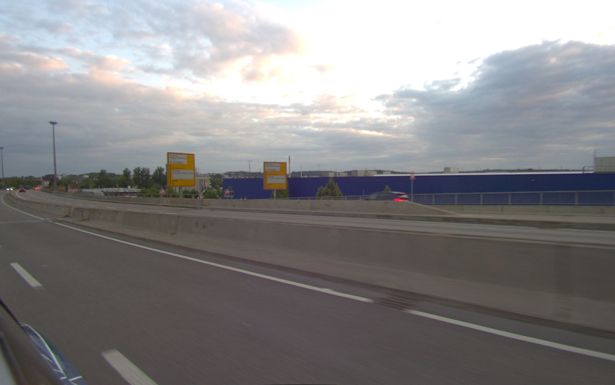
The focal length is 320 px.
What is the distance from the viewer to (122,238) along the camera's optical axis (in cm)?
1137

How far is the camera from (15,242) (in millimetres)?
10614

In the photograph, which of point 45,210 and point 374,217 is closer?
point 374,217

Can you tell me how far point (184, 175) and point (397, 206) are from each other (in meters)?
25.7

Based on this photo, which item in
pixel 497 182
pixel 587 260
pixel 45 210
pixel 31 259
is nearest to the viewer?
pixel 587 260

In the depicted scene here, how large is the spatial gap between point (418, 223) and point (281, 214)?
8.75 metres

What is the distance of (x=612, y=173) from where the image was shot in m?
49.6

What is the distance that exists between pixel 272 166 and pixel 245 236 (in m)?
34.4

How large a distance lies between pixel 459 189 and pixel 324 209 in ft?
136

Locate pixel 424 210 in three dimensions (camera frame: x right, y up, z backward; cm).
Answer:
(552, -84, -1452)

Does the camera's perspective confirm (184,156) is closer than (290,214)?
No

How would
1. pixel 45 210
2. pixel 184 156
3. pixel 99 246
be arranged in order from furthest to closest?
pixel 184 156
pixel 45 210
pixel 99 246

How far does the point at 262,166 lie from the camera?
41.5 metres

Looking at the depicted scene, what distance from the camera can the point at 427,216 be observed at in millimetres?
14081

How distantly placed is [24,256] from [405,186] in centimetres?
5568

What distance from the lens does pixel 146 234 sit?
36.8ft

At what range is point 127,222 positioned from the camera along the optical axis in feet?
43.9

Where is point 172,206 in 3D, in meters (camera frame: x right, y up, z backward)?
(-12.58, -1.42, -30.96)

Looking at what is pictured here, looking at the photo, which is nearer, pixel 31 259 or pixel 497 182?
pixel 31 259

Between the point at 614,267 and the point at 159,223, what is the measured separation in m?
11.7

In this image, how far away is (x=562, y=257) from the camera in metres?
3.96

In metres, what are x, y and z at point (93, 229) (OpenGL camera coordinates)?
(-9.23, -1.63, -14.08)

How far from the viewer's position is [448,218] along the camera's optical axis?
13.2m
